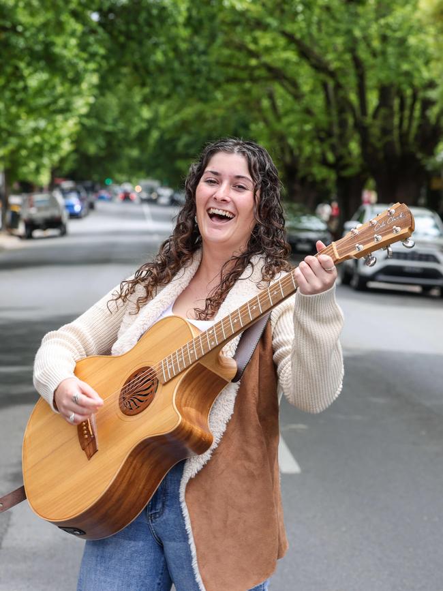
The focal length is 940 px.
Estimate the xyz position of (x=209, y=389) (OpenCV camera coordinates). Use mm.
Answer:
(-29, 225, 2252)

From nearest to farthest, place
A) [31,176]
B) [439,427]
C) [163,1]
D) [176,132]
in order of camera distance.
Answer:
[439,427] → [163,1] → [176,132] → [31,176]

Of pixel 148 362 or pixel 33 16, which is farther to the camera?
pixel 33 16

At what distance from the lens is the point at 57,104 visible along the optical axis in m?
38.3

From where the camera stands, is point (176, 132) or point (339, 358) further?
point (176, 132)

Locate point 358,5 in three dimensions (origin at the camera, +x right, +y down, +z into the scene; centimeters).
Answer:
(368, -779, 2519)

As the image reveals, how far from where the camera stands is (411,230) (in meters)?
2.02

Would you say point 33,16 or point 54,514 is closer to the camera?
point 54,514

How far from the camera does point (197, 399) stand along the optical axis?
2258 millimetres

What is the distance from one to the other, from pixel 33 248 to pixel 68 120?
1395 centimetres

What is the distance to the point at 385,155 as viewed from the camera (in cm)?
2902

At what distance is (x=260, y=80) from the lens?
31312 millimetres

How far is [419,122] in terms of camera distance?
29203mm

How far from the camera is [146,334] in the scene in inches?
95.7

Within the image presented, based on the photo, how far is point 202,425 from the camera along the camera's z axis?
2.22 m

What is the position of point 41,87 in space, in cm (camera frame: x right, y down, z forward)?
(-653, -753, 3403)

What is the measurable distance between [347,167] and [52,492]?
3183cm

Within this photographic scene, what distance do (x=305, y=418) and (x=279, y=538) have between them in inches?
203

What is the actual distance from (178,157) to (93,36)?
189ft

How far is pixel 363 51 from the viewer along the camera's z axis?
26953 millimetres

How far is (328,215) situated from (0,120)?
28.1 meters

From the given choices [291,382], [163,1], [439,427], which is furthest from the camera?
[163,1]

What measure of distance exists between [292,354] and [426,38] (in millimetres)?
23919
